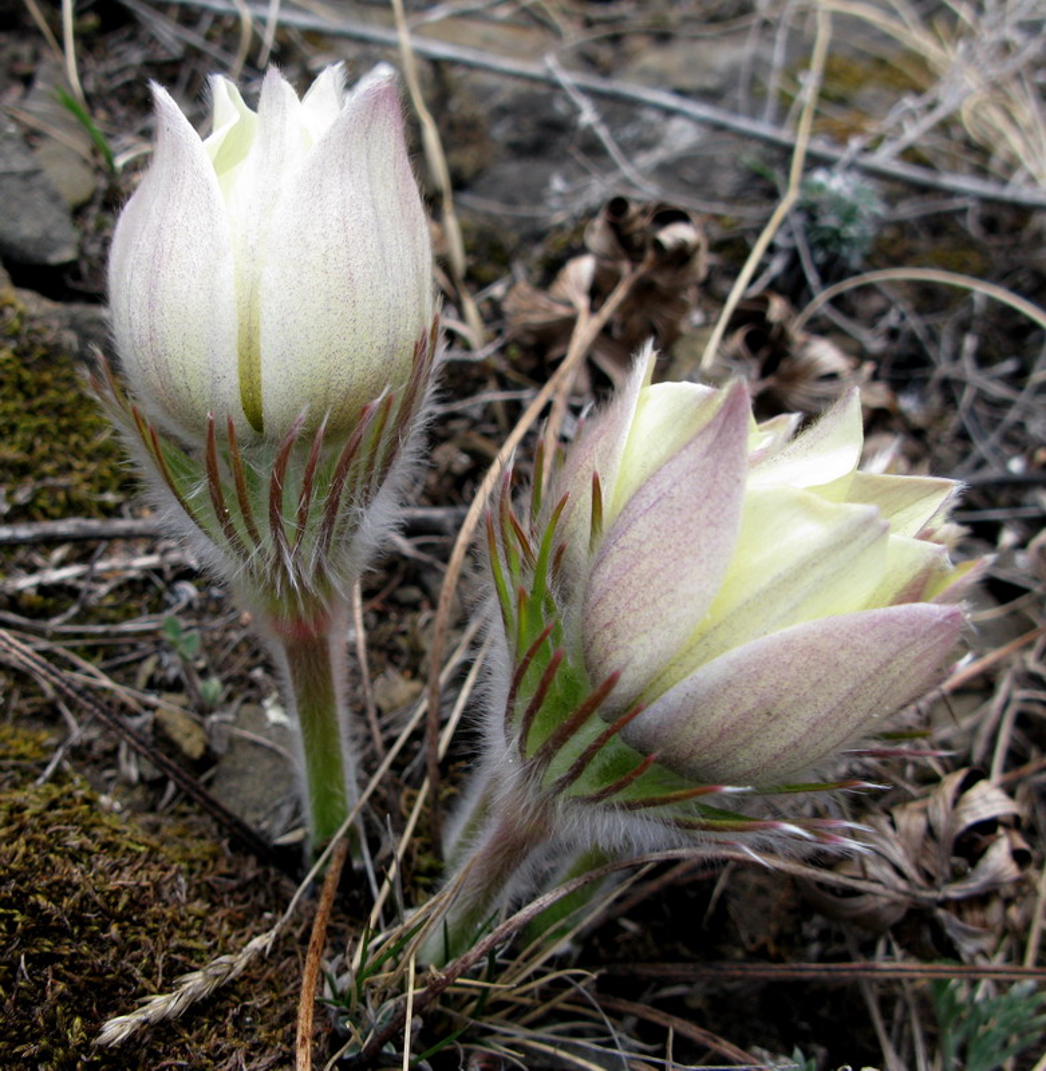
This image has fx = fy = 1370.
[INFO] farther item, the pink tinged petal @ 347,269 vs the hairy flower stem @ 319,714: the hairy flower stem
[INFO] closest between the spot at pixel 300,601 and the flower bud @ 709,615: the flower bud @ 709,615
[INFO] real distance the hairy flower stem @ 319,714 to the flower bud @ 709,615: 6.6 centimetres
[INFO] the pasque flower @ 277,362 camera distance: 15.4 centimetres
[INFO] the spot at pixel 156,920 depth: 18.3 centimetres
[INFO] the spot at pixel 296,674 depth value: 18.8 centimetres
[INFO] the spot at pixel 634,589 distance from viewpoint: 14.9 centimetres
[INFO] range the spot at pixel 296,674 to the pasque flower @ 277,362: 5.2 centimetres
